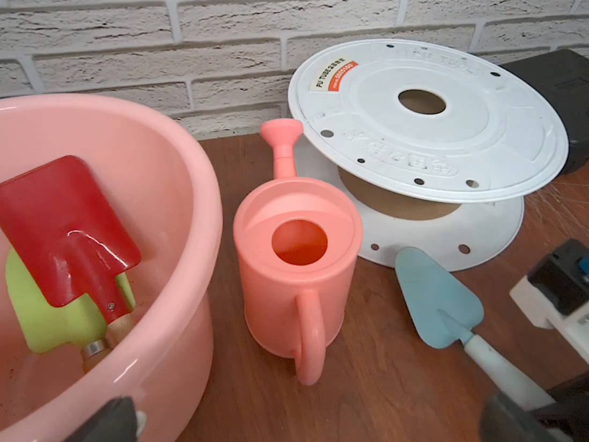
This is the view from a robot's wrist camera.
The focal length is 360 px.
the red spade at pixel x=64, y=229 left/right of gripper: left
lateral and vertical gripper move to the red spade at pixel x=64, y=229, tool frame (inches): left: 6.7, down: 1.6
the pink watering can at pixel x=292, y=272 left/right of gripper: left
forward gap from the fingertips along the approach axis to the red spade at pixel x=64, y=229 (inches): 6.1
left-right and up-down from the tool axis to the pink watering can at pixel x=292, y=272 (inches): left: 0.5, down: 2.3
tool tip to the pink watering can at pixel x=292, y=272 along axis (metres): 0.131
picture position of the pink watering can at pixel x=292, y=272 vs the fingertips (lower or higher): higher
